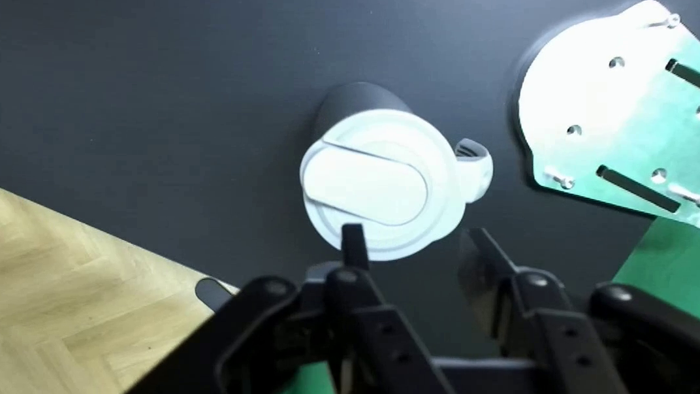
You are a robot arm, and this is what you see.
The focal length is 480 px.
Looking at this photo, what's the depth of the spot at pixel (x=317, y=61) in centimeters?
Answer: From the lens, the spot at pixel (x=317, y=61) is about 47.1 cm away.
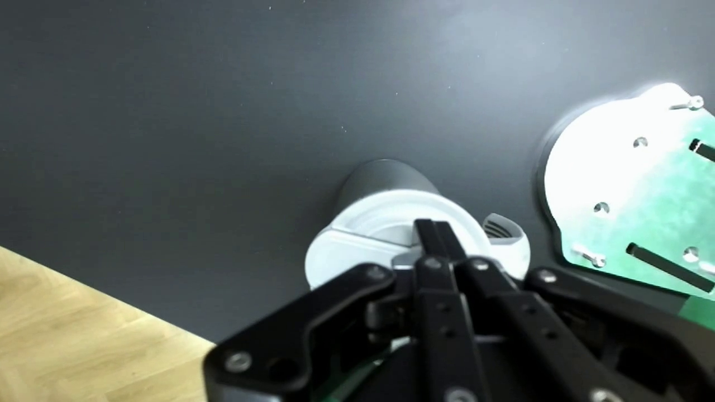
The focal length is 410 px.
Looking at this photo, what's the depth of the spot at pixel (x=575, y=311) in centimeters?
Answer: From the lens, the spot at pixel (x=575, y=311) is about 11.1 cm away.
